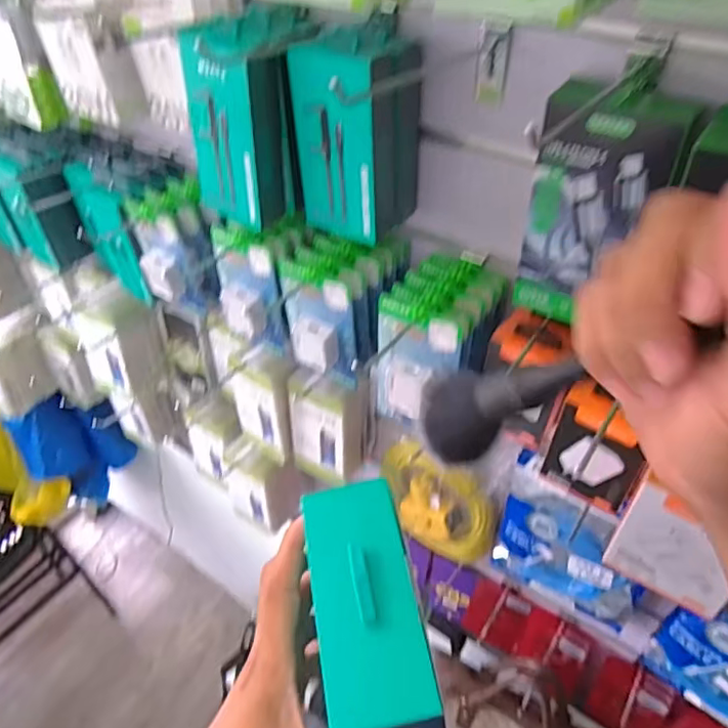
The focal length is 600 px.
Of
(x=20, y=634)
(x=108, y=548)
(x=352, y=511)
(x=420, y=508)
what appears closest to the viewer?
(x=352, y=511)

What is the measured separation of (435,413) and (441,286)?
9.96 inches

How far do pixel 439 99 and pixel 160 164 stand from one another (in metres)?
0.405

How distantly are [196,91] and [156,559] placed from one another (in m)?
1.866

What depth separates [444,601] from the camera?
990 millimetres

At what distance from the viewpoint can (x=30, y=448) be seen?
1.376m

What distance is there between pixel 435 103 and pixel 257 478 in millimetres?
621

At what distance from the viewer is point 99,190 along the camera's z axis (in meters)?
0.726

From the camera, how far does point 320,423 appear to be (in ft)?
2.628

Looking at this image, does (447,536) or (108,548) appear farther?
(108,548)

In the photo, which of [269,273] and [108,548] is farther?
[108,548]

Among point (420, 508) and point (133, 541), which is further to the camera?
point (133, 541)

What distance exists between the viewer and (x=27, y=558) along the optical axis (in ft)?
5.803

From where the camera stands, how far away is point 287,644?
1.026ft

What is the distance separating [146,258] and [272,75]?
291 mm

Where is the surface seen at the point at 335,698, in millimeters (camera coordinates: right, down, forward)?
(-12, 136, 243)

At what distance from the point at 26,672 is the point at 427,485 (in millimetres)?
1590

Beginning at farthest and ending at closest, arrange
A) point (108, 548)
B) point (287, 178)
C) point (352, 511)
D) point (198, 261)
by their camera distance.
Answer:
point (108, 548)
point (198, 261)
point (287, 178)
point (352, 511)

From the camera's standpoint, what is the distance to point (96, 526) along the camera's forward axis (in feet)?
7.076

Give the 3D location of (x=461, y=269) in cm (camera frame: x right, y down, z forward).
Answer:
(9.1, -8.8, 55.9)

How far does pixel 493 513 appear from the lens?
0.778m

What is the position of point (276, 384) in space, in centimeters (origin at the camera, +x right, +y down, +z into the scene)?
(-11.4, 2.7, 78.8)

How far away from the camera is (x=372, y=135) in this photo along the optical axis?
474 millimetres
